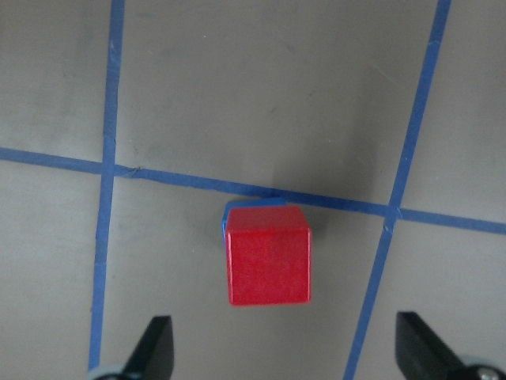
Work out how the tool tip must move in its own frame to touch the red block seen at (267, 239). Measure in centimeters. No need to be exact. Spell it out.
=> Zero centimetres left, two centimetres up, five centimetres forward.
